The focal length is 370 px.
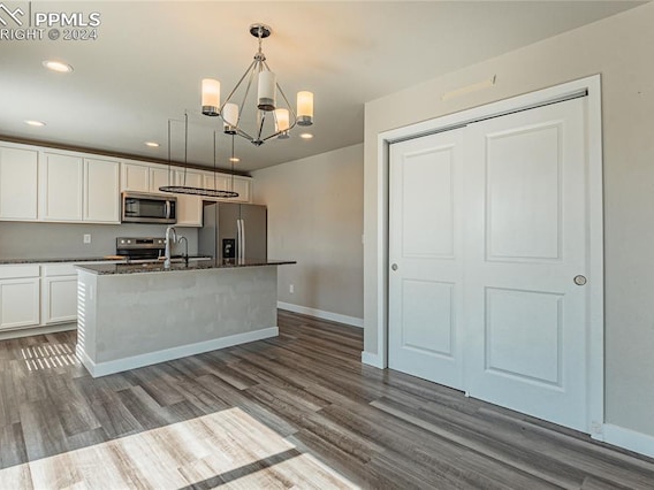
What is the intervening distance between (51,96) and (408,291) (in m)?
3.59

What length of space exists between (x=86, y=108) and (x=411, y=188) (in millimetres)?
3185

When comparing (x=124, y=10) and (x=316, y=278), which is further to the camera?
(x=316, y=278)

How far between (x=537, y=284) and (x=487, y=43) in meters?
1.63

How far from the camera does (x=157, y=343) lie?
11.4ft

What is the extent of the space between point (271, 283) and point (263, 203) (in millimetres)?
2535

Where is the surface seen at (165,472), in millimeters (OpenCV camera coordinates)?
(-808, 1135, 1818)

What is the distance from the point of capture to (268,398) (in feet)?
8.75

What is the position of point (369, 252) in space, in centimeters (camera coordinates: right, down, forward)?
(39, 7, 344)

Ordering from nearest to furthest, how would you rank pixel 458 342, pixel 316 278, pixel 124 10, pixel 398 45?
pixel 124 10
pixel 398 45
pixel 458 342
pixel 316 278

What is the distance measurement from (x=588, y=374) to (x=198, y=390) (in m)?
2.66

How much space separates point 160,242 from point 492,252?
5015 millimetres

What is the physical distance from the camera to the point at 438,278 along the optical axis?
299 cm

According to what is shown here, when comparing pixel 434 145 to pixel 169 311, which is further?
pixel 169 311

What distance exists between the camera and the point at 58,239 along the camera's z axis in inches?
198

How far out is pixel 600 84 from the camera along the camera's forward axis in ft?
7.08

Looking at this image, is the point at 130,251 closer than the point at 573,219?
No

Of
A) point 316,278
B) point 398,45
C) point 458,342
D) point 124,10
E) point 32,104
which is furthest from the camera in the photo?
point 316,278

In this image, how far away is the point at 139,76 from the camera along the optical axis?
9.33ft

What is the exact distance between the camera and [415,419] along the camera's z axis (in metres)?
2.39

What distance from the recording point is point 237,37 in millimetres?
2295

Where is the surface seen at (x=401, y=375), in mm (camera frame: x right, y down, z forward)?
(641, 1130, 3163)

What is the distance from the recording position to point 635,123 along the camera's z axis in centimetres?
205
